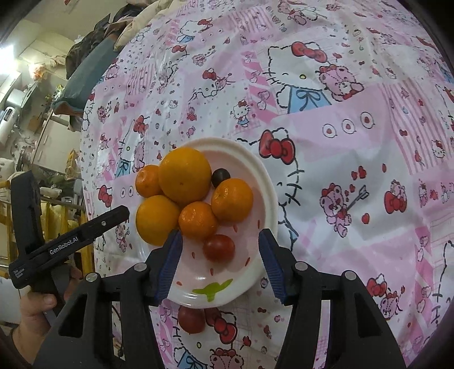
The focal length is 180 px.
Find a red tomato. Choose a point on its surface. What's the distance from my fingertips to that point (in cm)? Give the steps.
Where the fingertips would meet: at (221, 237), depth ~ 12.9 cm
Red tomato: at (219, 247), depth ~ 16.3 cm
Forward = object depth - fingertip depth = 16.3 - 12.9 = 3.4 cm
Right of the fingertips ~ -0.2 cm
Down from the fingertips ~ 2.0 cm
Straight-line distance = sqrt(forward**2 + right**2 + down**2) = sqrt(3.4**2 + (-0.2)**2 + 2.0**2) = 3.9 cm
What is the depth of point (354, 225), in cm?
12.5
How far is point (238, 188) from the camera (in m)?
0.161
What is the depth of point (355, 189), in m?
0.126
